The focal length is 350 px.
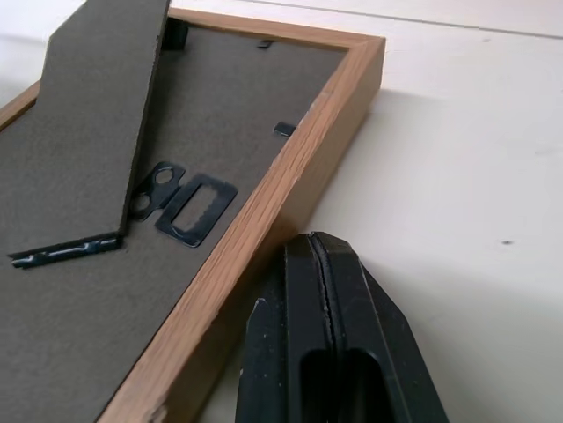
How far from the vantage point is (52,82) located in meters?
0.140

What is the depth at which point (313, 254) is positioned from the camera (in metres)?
0.074

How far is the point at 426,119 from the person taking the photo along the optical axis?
13.1 cm

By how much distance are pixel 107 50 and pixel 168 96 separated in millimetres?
33

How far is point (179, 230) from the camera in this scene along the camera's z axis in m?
0.094

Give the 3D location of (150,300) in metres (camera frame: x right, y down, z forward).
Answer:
(-0.030, 0.021, 0.083)

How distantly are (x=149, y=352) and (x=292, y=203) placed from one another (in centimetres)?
4.9

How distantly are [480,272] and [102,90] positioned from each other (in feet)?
0.458

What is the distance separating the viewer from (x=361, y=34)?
12.7 cm

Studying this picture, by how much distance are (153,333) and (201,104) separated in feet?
0.266

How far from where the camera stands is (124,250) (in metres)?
0.095

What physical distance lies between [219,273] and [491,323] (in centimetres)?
6.9

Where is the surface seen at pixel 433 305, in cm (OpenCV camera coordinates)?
(4.1, 2.5, 9.1)

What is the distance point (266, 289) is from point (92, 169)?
0.254 feet

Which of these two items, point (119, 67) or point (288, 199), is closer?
point (288, 199)

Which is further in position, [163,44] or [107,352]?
[163,44]

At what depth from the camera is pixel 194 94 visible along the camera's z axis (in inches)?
5.08

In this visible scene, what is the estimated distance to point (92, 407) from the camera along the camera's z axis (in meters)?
0.071

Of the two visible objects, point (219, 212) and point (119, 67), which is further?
point (119, 67)

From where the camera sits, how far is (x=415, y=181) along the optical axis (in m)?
0.115

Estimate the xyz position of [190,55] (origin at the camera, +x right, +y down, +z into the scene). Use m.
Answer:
(-0.036, -0.065, 0.144)
